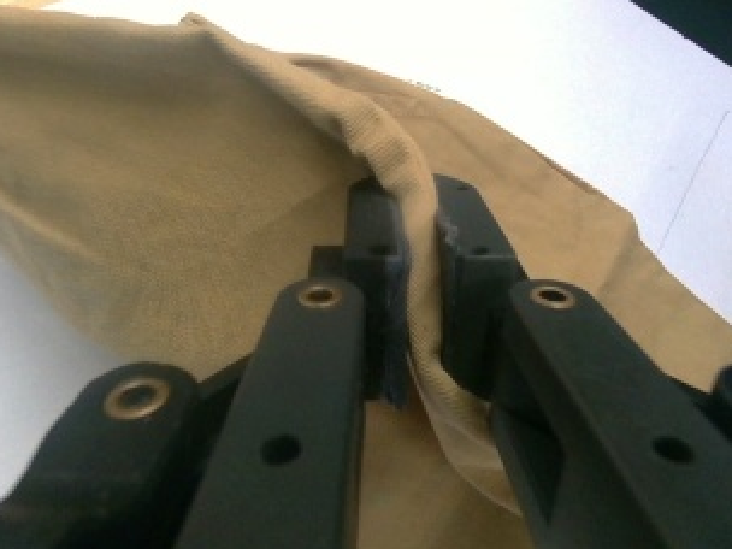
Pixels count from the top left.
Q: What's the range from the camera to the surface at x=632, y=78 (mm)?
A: About 341 millimeters.
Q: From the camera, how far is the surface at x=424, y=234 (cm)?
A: Maybe 10.6 centimeters.
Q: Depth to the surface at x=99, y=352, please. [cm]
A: Maybe 17.7 centimeters.
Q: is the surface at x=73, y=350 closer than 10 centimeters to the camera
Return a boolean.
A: false
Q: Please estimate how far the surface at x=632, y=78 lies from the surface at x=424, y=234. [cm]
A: Approximately 31.1 centimeters.
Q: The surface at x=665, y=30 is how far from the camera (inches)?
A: Maybe 15.1 inches.
